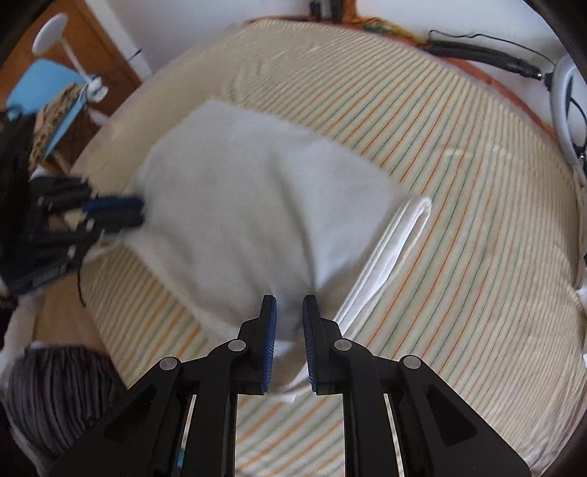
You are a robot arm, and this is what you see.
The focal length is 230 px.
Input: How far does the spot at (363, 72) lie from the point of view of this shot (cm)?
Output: The depth is 17.7 centimetres.
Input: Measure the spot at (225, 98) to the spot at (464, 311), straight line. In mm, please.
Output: They're about 282 millimetres apart.
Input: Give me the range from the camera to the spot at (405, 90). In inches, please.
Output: 6.4 inches from the camera.
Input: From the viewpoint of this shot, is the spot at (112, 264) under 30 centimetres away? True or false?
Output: true
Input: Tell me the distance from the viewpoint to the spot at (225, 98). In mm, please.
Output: Roughly 197 millimetres from the viewpoint.
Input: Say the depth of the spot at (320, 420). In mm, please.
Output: Roughly 117 millimetres.
